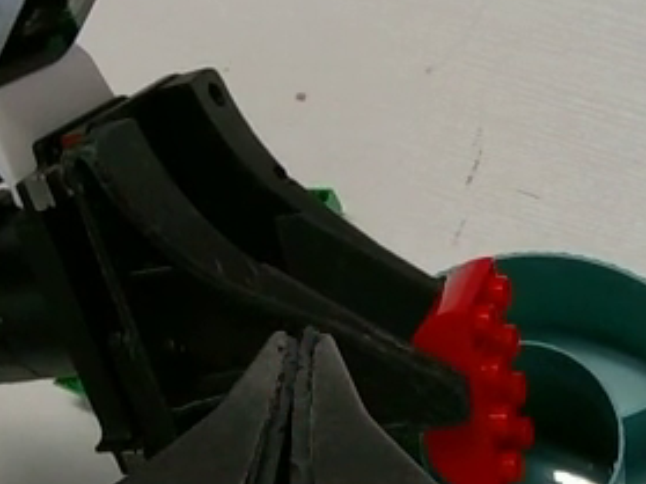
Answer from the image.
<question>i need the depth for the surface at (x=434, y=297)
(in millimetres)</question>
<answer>That's 269 millimetres.</answer>
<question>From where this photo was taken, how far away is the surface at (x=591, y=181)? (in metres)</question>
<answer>Looks like 0.440 metres.</answer>
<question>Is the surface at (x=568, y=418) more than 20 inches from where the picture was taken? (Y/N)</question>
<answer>N</answer>
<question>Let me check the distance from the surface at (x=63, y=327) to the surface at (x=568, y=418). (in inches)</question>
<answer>Roughly 7.0 inches.</answer>
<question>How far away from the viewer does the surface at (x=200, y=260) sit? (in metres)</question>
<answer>Looks like 0.230 metres.</answer>
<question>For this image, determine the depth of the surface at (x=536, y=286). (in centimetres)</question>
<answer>Maybe 34.2 centimetres.</answer>
